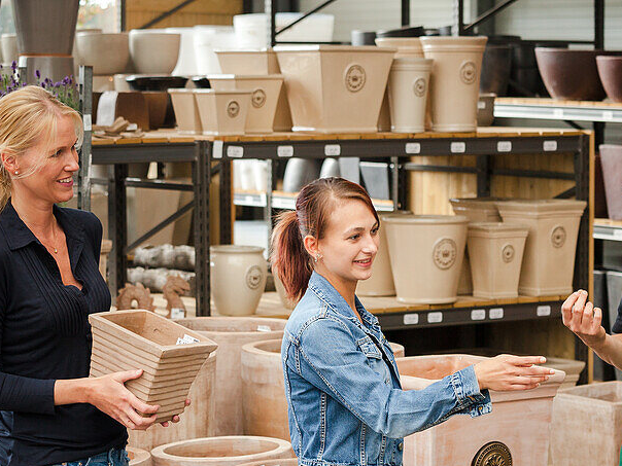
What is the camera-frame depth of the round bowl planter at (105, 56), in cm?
789.8
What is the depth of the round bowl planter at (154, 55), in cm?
808.6
